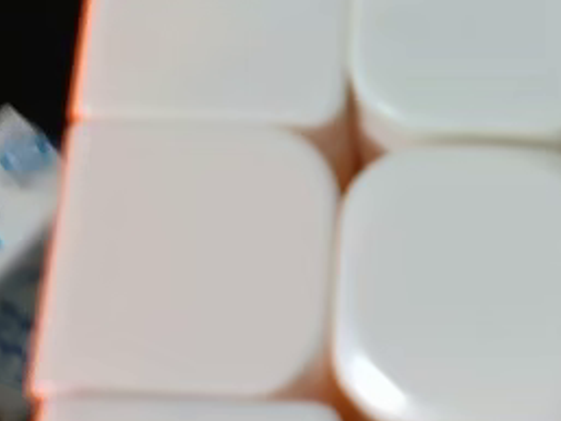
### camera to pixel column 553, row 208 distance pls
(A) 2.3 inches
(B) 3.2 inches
B

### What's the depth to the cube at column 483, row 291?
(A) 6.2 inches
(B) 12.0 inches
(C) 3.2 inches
C

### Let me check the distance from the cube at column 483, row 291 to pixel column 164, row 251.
0.8 inches

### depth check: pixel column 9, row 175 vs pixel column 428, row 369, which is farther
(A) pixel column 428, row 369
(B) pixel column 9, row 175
B

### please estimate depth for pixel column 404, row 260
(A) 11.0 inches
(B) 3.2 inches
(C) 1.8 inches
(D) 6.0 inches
B

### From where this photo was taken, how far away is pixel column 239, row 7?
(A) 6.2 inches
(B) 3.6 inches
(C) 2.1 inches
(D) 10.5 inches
B

